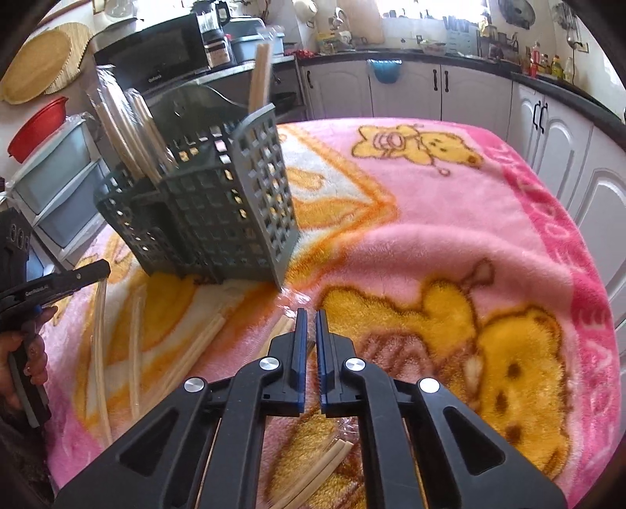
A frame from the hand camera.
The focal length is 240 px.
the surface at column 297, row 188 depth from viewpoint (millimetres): 285
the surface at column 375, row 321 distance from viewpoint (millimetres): 153
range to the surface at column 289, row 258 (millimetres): 203
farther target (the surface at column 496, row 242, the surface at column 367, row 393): surface at column 496, row 242
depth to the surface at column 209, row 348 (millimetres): 159
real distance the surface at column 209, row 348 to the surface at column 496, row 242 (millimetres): 247
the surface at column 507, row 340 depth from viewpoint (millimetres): 117
